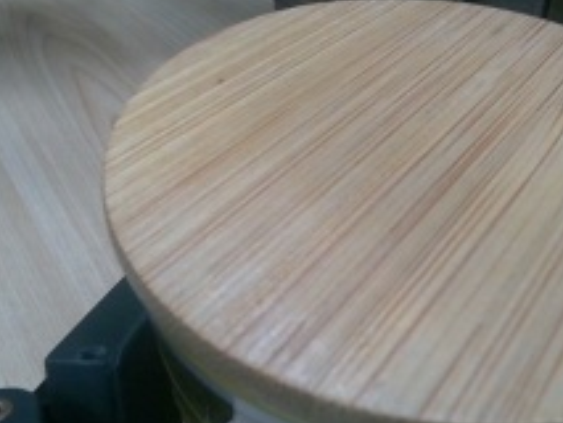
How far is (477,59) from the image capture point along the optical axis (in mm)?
79

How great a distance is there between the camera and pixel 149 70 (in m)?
0.299

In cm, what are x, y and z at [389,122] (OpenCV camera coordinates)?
(1.3, -1.1, 7.0)

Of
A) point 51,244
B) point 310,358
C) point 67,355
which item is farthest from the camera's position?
point 51,244

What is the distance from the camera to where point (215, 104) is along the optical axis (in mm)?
74

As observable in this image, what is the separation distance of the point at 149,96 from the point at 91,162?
17.8 centimetres

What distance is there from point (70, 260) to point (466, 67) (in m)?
0.162

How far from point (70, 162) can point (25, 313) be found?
78 millimetres

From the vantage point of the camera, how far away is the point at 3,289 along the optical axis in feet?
0.641

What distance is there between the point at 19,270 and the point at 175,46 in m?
0.161

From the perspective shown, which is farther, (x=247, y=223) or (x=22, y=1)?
(x=22, y=1)

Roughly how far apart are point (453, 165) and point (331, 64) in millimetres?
25

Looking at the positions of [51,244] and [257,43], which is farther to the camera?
[51,244]

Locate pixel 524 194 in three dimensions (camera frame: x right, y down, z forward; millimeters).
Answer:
(26, -2, 60)

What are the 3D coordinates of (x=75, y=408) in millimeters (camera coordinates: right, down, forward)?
(-24, 23, 69)

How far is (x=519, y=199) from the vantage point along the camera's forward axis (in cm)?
6.0

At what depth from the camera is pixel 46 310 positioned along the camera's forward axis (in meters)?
0.187

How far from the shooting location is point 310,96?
0.075 meters

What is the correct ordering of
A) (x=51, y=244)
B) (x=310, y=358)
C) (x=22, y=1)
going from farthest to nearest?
(x=22, y=1) → (x=51, y=244) → (x=310, y=358)

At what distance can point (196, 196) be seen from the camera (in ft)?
0.205

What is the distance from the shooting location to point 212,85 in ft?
0.253

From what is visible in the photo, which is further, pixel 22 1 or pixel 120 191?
pixel 22 1
